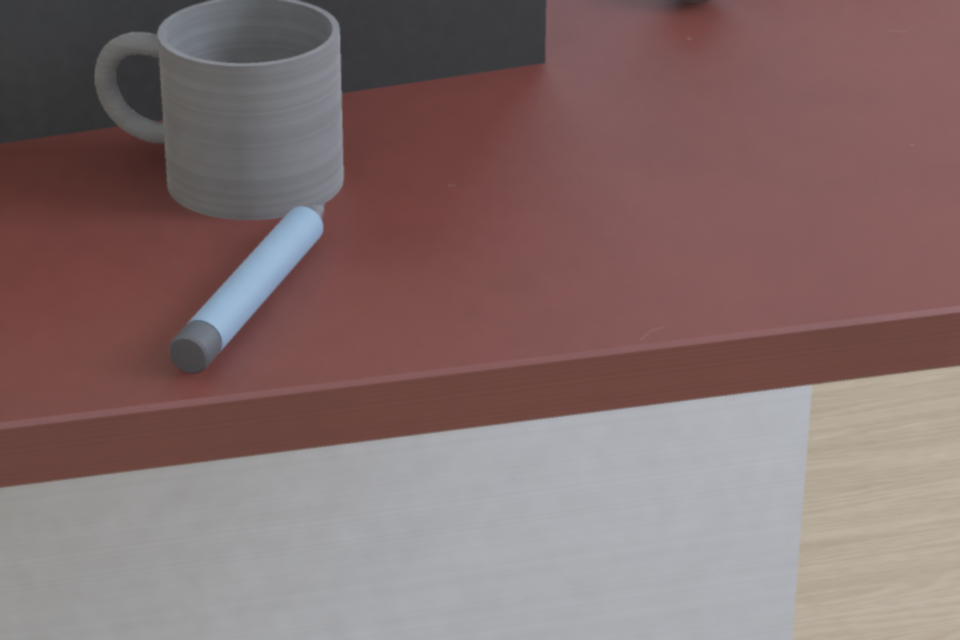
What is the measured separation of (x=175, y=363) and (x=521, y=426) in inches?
45.68

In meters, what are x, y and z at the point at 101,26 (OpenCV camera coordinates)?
(-0.180, -0.139, 1.174)

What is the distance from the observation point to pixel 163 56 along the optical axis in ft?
3.61

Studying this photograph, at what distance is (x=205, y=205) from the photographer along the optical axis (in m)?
1.11

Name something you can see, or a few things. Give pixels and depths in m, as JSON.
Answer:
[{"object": "marker", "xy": [246, 289], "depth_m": 1.023}]

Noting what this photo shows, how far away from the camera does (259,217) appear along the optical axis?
3.652 ft

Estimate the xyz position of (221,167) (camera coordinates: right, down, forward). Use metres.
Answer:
(-0.115, -0.068, 1.102)

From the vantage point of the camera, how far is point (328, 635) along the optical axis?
219.6 cm

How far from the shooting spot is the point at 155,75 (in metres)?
1.20

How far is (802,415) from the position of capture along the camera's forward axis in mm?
2207

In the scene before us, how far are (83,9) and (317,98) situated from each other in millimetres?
141

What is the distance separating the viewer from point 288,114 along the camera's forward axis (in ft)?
3.59

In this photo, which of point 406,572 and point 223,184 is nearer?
point 223,184

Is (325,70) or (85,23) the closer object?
(325,70)

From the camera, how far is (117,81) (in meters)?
1.19

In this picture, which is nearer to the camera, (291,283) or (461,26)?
(291,283)

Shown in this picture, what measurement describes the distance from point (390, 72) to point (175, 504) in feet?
3.02

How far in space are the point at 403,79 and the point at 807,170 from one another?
21.6 cm
